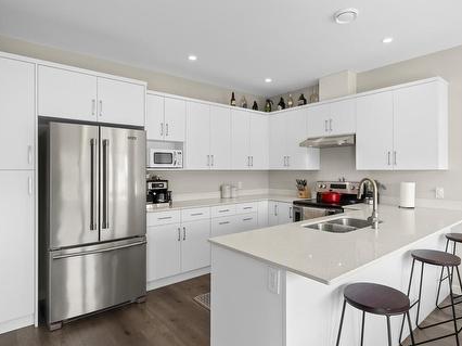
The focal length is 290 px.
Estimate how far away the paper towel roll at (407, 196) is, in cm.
335.2
